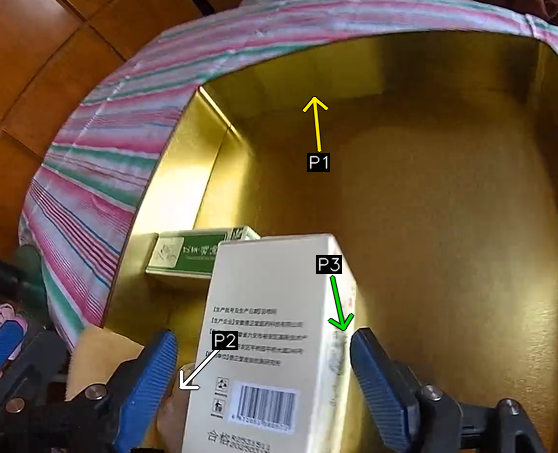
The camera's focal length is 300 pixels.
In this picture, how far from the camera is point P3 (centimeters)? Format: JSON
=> {"estimate_cm": 10.9}
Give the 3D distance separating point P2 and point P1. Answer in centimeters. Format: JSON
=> {"estimate_cm": 22.0}
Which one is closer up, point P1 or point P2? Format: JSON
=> {"estimate": "point P2"}
